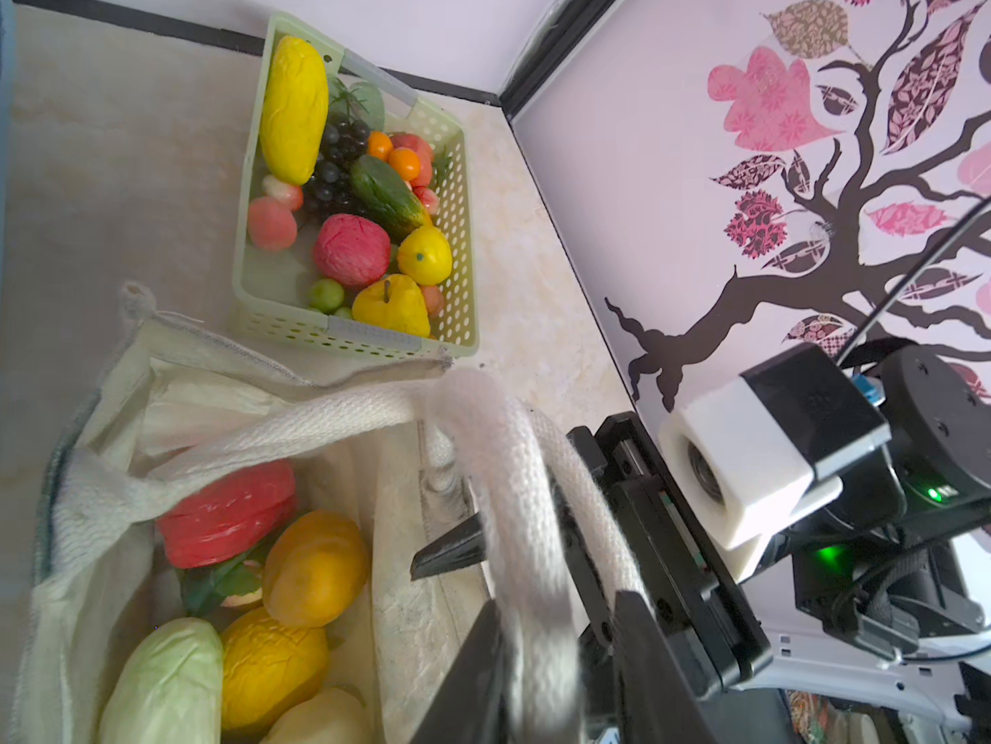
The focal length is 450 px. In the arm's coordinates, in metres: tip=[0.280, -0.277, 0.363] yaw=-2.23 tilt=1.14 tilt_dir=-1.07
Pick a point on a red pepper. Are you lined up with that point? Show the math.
Red pepper: at (227, 514)
Spot straight below the gripper: (556, 625)
Gap right in the picture ≈ -0.033 m
Gap up in the picture ≈ 0.063 m
Picture right, in the arm's axes = (cos(yaw), sin(yaw)) = (cos(-2.23), sin(-2.23)) = (-0.612, -0.790)
Picture up, in the arm's axes = (-sin(yaw), cos(yaw)) = (0.790, -0.612)
Move = gap right × picture right + gap up × picture up = -0.033 × (-0.612, -0.790) + 0.063 × (0.790, -0.612) = (0.070, -0.012) m
Target = tip + move = (0.280, -0.277) + (0.070, -0.012) = (0.350, -0.289) m
Length of the move = √(0.070² + (-0.012)²) = 0.071 m
Lined up (within 0.02 m)? 0.071 ≥ 0.02, so no
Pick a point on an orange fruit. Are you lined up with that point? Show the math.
Orange fruit: at (314, 569)
Spot straight below the gripper: (556, 625)
Gap right in the picture ≈ 0.017 m (measured parallel to the ground, though from here the point appears left of the landing spot)
Gap up in the picture ≈ 0.035 m
Picture right, in the arm's axes = (cos(yaw), sin(yaw)) = (cos(-2.23), sin(-2.23)) = (-0.612, -0.790)
Picture up, in the arm's axes = (-sin(yaw), cos(yaw)) = (0.790, -0.612)
Move = gap right × picture right + gap up × picture up = 0.017 × (-0.612, -0.790) + 0.035 × (0.790, -0.612) = (0.017, -0.035) m
Target = tip + move = (0.280, -0.277) + (0.017, -0.035) = (0.297, -0.312) m
Length of the move = √(0.017² + (-0.035)²) = 0.039 m
Lined up (within 0.02 m)? 0.039 ≥ 0.02, so no
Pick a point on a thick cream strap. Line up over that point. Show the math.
Thick cream strap: at (521, 472)
Spot straight below the gripper: (556, 625)
Gap right in the picture ≈ -0.016 m
Gap up in the picture ≈ 0.027 m
Picture right, in the arm's axes = (cos(yaw), sin(yaw)) = (cos(-2.23), sin(-2.23)) = (-0.612, -0.790)
Picture up, in the arm's axes = (-sin(yaw), cos(yaw)) = (0.790, -0.612)
Move = gap right × picture right + gap up × picture up = -0.016 × (-0.612, -0.790) + 0.027 × (0.790, -0.612) = (0.031, -0.004) m
Target = tip + move = (0.280, -0.277) + (0.031, -0.004) = (0.311, -0.281) m
Length of the move = √(0.031² + (-0.004)²) = 0.031 m
Lined up to begin with (within 0.02 m)? 0.031 ≥ 0.02, so no
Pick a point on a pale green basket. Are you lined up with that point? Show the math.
Pale green basket: at (356, 333)
Spot straight below the gripper: (556, 625)
Gap right in the picture ≈ 0.013 m (measured parallel to the ground, though from here the point appears left of the landing spot)
Gap up in the picture ≈ 0.207 m
Picture right, in the arm's axes = (cos(yaw), sin(yaw)) = (cos(-2.23), sin(-2.23)) = (-0.612, -0.790)
Picture up, in the arm's axes = (-sin(yaw), cos(yaw)) = (0.790, -0.612)
Move = gap right × picture right + gap up × picture up = 0.013 × (-0.612, -0.790) + 0.207 × (0.790, -0.612) = (0.156, -0.137) m
Target = tip + move = (0.280, -0.277) + (0.156, -0.137) = (0.436, -0.414) m
Length of the move = √(0.156² + (-0.137)²) = 0.208 m
Lined up (within 0.02 m)? 0.208 ≥ 0.02, so no
